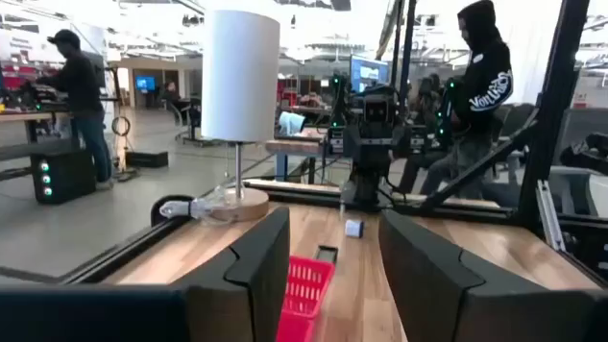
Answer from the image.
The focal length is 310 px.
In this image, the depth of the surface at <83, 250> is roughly 2177 mm.
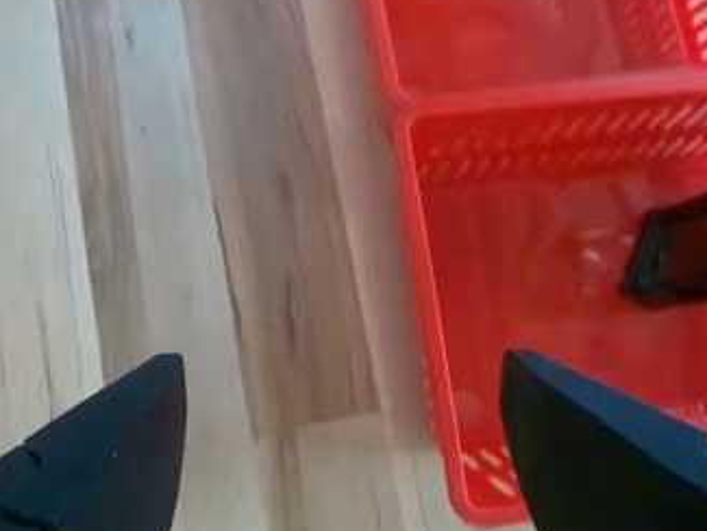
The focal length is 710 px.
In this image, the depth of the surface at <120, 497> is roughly 72 mm.
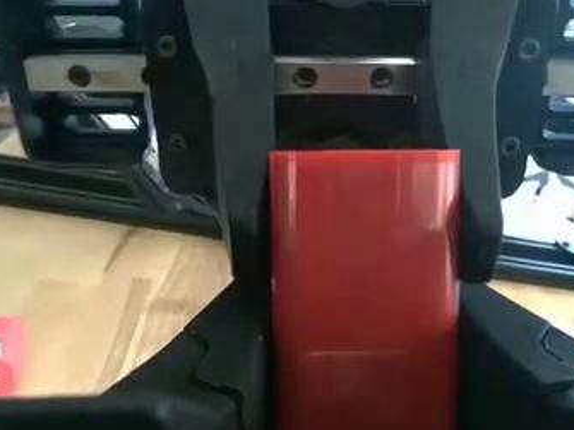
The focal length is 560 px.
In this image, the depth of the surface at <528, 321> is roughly 77 mm.
